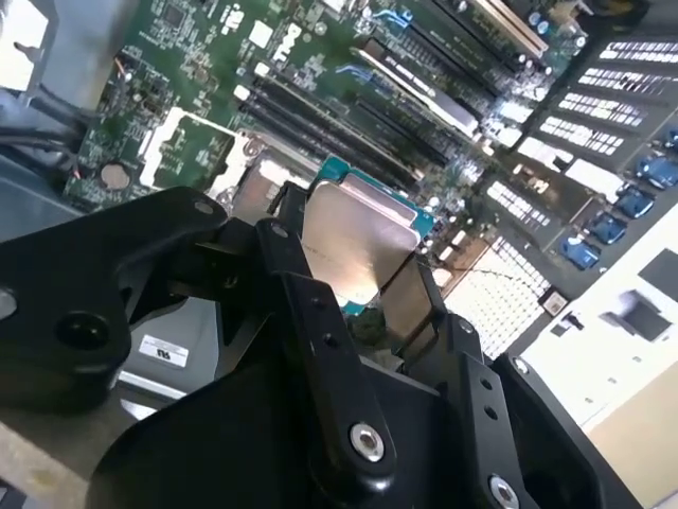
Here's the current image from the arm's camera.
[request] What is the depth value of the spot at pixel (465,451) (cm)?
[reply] Maybe 7.2 cm.
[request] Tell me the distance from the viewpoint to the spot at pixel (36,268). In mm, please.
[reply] Looks like 67 mm.
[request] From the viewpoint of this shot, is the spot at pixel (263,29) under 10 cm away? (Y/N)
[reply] N
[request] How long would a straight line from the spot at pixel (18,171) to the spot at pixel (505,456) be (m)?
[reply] roughly 0.389 m
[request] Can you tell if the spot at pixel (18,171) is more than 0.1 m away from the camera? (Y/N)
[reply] Y
